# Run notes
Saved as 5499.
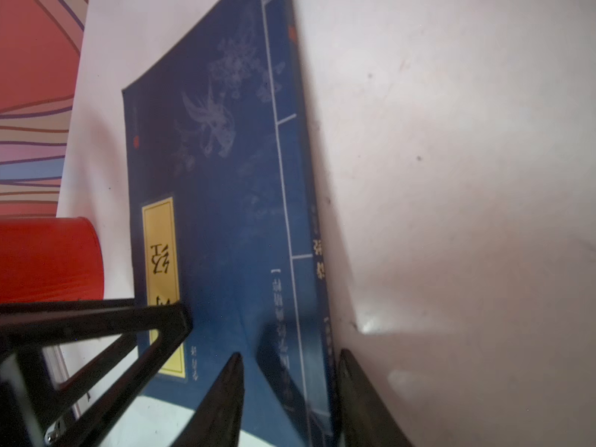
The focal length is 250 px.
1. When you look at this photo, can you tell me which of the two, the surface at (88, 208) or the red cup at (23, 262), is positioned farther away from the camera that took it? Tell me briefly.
My answer is the surface at (88, 208).
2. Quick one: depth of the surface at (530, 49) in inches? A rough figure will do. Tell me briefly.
Somewhere near 3 inches.
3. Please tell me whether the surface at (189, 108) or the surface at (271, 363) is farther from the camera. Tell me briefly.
The surface at (189, 108).
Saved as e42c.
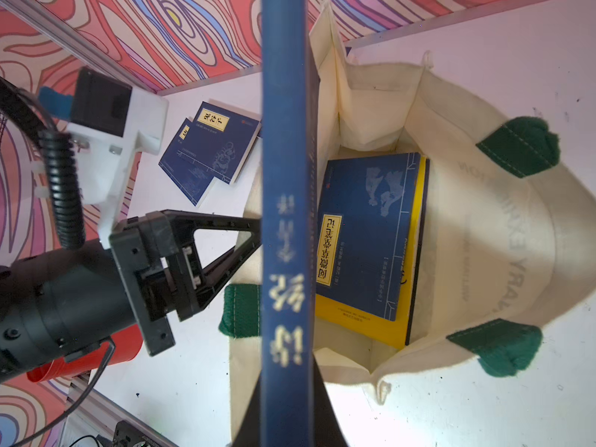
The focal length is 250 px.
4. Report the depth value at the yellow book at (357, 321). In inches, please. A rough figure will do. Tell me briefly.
It's roughly 12 inches from the lens.
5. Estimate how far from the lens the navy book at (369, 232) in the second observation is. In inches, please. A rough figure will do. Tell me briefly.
12 inches or so.
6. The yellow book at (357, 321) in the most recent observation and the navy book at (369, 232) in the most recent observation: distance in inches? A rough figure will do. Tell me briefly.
4 inches
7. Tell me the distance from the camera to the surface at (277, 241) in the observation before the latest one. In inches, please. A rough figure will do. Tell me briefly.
Its depth is about 4 inches.
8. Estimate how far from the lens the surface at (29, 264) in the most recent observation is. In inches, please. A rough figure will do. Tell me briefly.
About 6 inches.
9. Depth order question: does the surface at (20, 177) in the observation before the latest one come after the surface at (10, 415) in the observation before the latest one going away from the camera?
Yes.
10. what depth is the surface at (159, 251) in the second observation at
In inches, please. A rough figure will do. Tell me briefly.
Roughly 6 inches.
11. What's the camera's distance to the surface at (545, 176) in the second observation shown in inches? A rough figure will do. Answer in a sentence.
The surface at (545, 176) in the second observation shown sits about 7 inches away.
